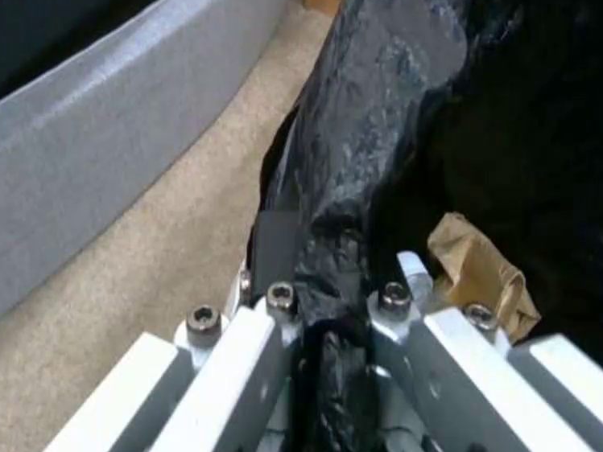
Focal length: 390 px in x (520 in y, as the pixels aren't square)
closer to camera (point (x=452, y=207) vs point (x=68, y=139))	point (x=452, y=207)
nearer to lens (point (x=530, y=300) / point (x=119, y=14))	point (x=530, y=300)
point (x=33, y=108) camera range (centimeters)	39.5
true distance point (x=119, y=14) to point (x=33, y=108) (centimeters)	13.8
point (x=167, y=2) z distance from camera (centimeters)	51.2
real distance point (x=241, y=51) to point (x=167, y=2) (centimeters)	17.4
